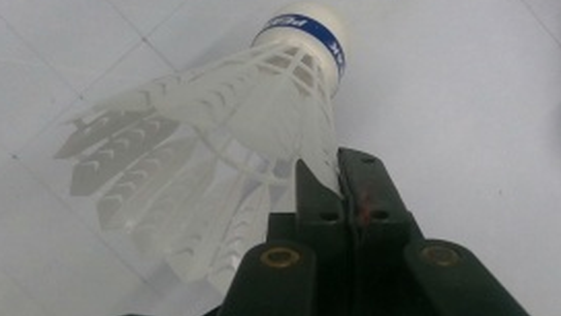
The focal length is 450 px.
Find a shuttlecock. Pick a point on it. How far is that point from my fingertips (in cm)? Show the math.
Where the fingertips would meet: at (331, 197), depth ≈ 10.8 cm
Shuttlecock: at (225, 124), depth ≈ 13.3 cm
Ahead = object depth − fingertip depth = 13.3 − 10.8 = 2.5 cm
Right of the fingertips ≈ -3.0 cm
Down from the fingertips ≈ -2.3 cm
Straight-line distance = √(ahead² + right² + down²) = √(2.5² + (-3.0)² + (-2.3)²) = 4.5 cm
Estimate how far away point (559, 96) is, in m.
0.185
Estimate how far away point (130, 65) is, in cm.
15.8
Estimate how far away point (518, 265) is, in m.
0.183
